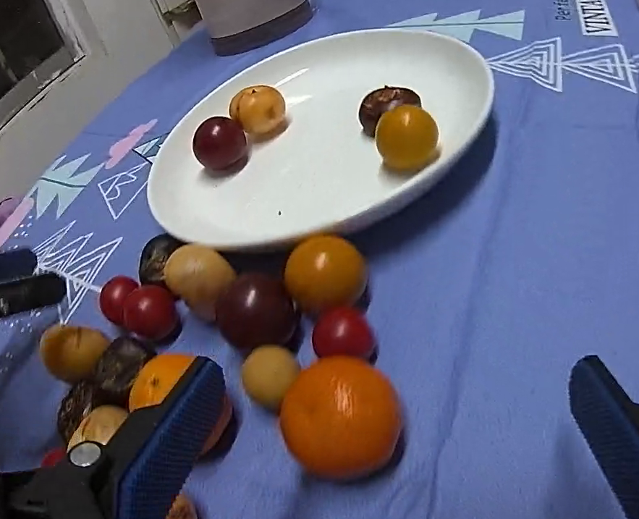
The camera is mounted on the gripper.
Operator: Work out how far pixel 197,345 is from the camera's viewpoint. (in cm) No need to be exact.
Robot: Around 24 centimeters.
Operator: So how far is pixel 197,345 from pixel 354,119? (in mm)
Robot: Around 197 millimeters.
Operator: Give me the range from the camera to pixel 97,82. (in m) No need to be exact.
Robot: Around 1.33 meters.
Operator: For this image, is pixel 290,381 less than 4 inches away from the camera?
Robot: Nope.
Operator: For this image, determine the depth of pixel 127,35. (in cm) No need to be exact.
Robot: Around 136 centimeters.
